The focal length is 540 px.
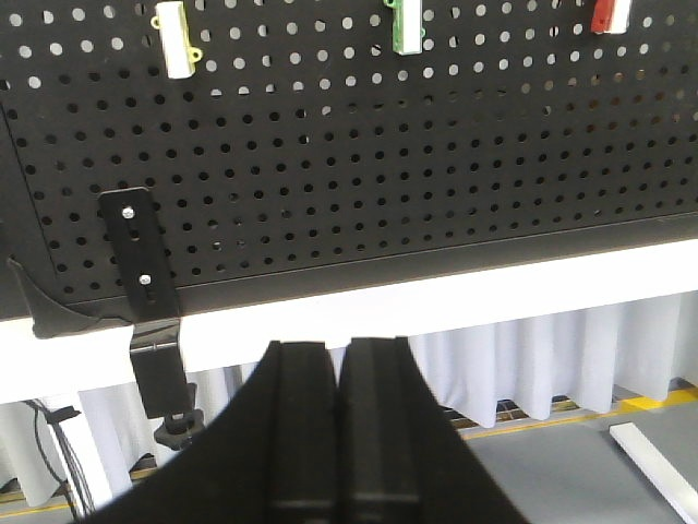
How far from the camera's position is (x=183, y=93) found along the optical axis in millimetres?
315

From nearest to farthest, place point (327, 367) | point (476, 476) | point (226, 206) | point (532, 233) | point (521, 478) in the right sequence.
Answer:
1. point (476, 476)
2. point (327, 367)
3. point (226, 206)
4. point (532, 233)
5. point (521, 478)

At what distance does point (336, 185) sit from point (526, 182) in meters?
0.133

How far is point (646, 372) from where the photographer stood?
1420 millimetres

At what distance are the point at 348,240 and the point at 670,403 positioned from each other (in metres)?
1.447

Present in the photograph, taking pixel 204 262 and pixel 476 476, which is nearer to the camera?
pixel 476 476

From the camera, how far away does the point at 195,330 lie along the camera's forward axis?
0.367m

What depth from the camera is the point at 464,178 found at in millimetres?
365

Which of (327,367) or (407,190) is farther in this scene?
(407,190)

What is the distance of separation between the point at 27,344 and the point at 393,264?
0.253 metres

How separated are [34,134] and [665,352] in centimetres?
150.5

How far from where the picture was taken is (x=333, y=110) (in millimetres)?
334

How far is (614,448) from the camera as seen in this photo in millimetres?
1312

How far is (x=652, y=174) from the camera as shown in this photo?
390mm

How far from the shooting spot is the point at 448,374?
1359 mm

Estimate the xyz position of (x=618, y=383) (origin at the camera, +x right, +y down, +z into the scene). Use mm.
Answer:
(773, 395, 1480)

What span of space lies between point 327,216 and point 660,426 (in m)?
1.393

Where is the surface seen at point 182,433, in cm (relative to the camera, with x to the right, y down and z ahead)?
(-10.7, 13.7, 38.2)

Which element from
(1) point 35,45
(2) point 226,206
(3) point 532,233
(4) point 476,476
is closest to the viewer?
(4) point 476,476

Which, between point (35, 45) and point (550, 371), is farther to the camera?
point (550, 371)

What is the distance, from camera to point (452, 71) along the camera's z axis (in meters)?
0.339

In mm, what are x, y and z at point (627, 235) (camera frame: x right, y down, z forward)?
(220, -3, 409)

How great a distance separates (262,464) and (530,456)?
4.660ft
